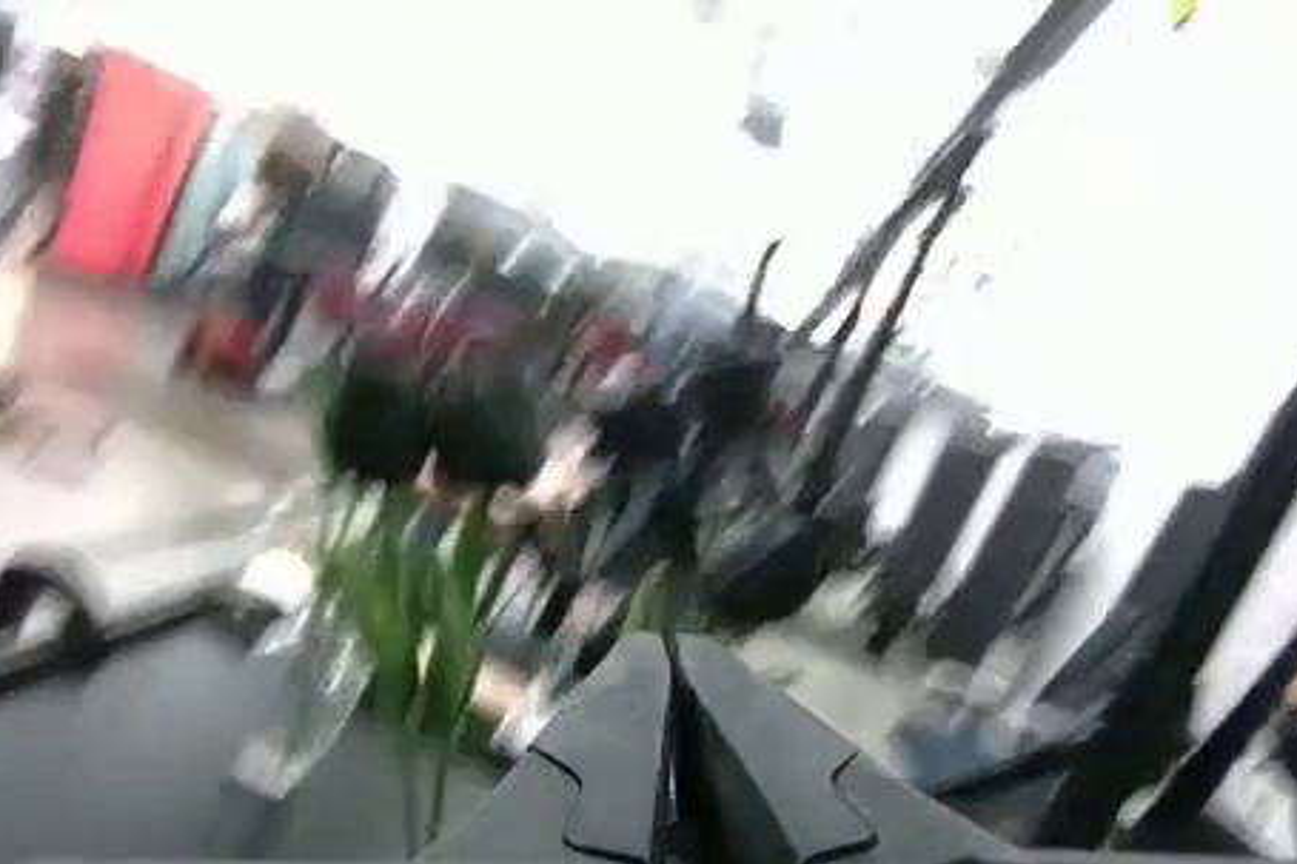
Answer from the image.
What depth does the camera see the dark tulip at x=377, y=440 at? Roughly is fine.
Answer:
Looks like 11 in.
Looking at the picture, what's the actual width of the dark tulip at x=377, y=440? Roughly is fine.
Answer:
Looks like 1 in.
